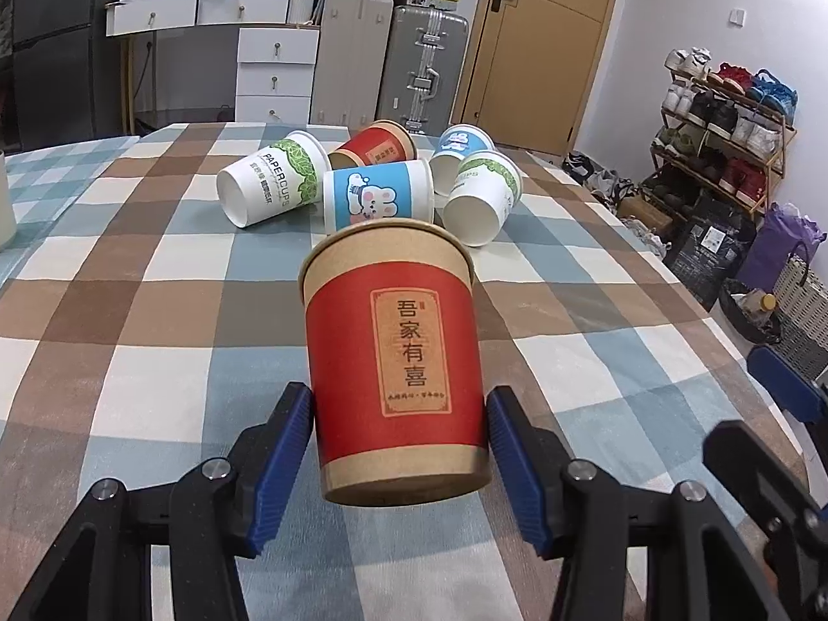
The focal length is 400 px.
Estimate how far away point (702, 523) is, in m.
0.055
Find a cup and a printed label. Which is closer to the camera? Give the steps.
Cup: pixel (274, 180), depth ≈ 31.4 cm
Printed label: pixel (407, 317), depth ≈ 11.9 cm
Comparison: 11.9 < 31.4
Closer: printed label
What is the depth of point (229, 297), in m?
0.263
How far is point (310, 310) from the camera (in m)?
0.136
